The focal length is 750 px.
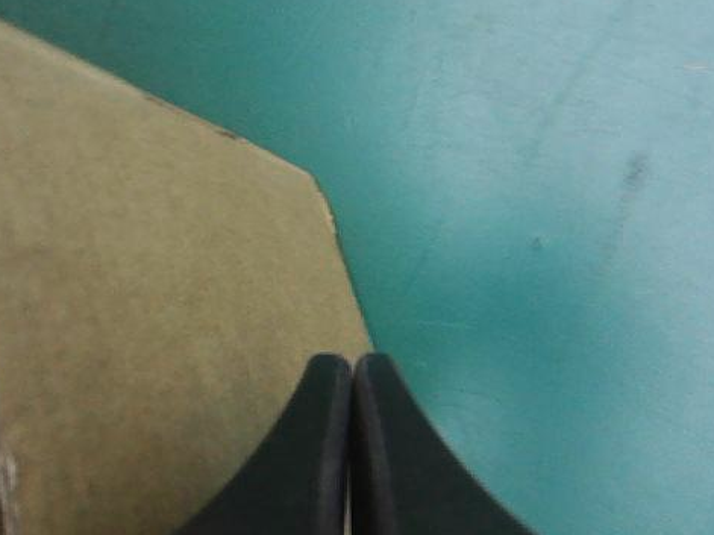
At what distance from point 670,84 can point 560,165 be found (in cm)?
4.1

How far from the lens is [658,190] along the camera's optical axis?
0.773 feet

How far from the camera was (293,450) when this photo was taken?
9.0 cm

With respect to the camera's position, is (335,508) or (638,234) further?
(638,234)

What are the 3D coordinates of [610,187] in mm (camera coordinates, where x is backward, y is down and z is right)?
(-239, -26, 80)

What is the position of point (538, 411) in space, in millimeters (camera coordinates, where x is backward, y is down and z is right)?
(-248, 46, 59)

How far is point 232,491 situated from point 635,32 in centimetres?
20.8

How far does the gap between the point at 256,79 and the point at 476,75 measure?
0.078 meters

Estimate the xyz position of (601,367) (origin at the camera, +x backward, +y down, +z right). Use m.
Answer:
(-0.243, 0.031, 0.077)

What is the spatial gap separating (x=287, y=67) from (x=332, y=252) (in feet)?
0.225

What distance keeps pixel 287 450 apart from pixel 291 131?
0.187m

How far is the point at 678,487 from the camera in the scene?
23.9 cm

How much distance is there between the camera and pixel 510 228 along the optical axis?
0.247 m

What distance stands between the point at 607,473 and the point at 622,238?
0.242 feet

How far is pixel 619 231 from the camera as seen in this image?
0.239 m

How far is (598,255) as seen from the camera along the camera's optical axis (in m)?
0.241

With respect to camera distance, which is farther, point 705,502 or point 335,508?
point 705,502

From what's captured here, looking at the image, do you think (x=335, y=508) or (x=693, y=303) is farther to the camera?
(x=693, y=303)

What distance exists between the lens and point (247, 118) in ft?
0.871

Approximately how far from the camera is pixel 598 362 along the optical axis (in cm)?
24.3

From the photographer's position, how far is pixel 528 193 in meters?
0.245
